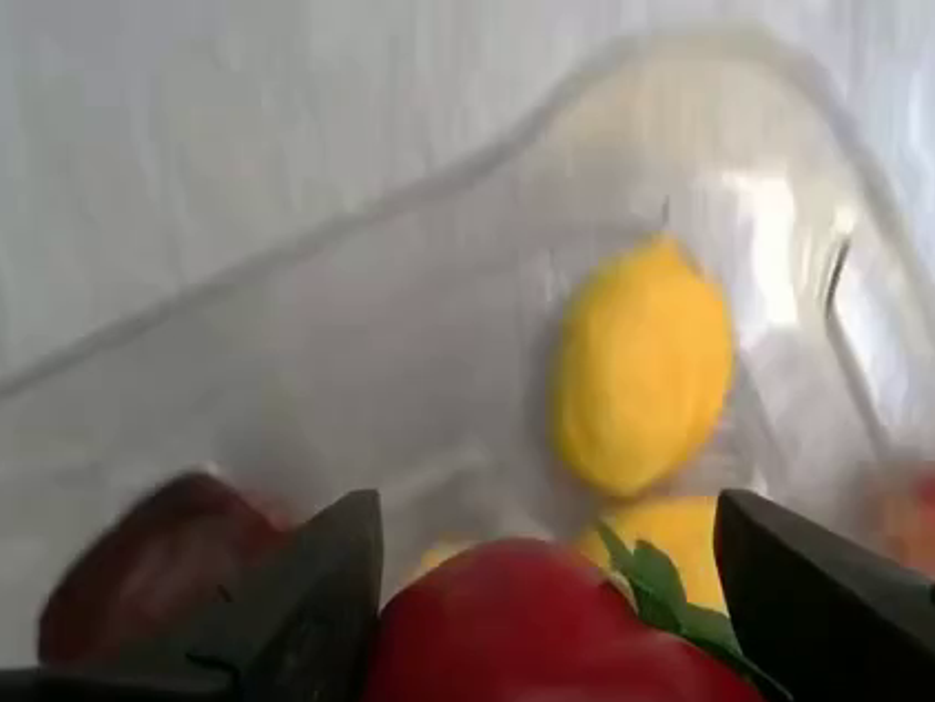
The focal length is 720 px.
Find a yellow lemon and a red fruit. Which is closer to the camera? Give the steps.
Yellow lemon: at (643, 346), depth ≈ 18.9 cm
Red fruit: at (535, 696), depth ≈ 7.0 cm
Depths: 7.0 < 18.9
Closer to the camera: red fruit
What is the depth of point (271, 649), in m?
0.066
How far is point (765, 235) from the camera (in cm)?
23.0
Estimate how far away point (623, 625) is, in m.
0.078
